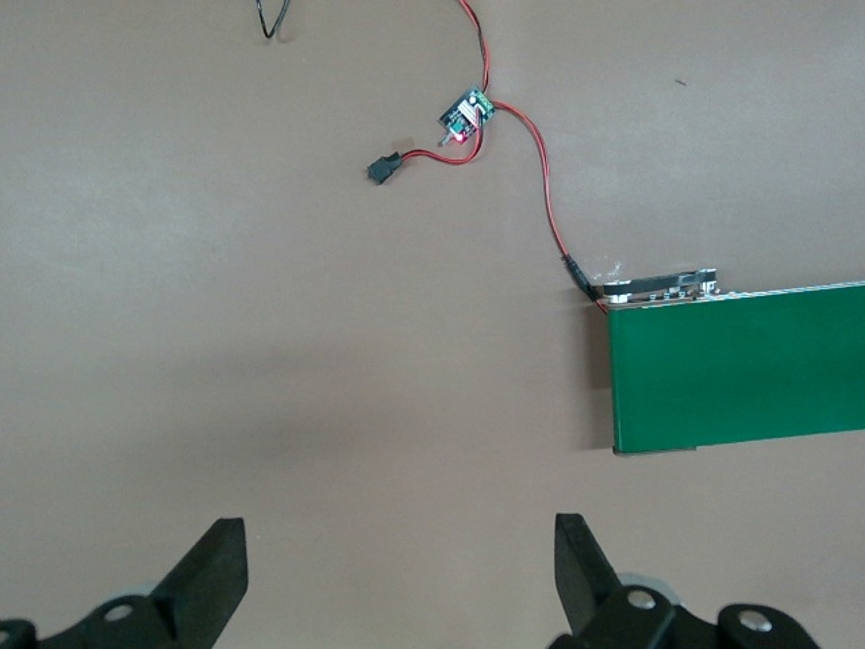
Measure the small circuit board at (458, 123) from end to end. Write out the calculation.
Real size ~ 6.5 cm
Opposite edges: (439, 143), (485, 97)
Size in pixels = sqrt((485 - 439)**2 + (143 - 97)**2) = 65 px
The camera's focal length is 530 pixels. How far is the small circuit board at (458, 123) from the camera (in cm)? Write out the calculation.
Distance = focal length * real size / size in pixels = 530 * 6.5 / 65 = 53.0 cm
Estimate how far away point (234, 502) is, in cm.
62.9
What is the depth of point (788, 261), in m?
0.568
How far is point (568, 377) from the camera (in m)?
0.595
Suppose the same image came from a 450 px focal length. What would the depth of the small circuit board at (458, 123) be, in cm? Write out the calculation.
Distance = focal length * real size / size in pixels = 450 * 6.5 / 65 = 45.0 cm
